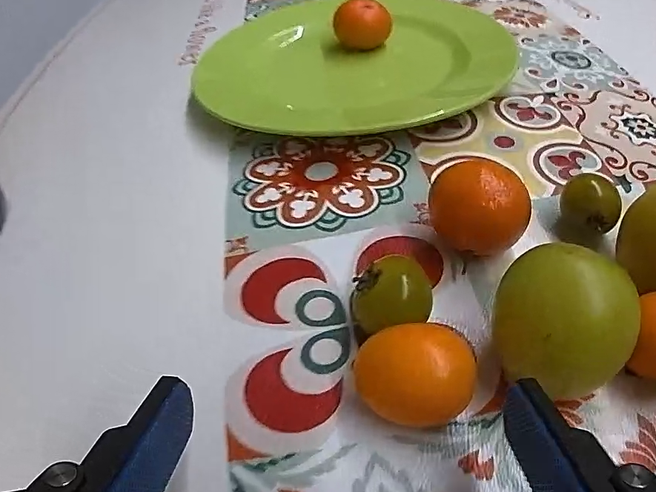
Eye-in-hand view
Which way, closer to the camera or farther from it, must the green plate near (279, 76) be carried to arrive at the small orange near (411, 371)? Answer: Closer.
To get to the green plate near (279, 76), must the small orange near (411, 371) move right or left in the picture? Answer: Left.
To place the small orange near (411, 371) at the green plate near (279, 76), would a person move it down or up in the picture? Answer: Up.
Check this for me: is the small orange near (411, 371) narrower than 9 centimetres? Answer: Yes.
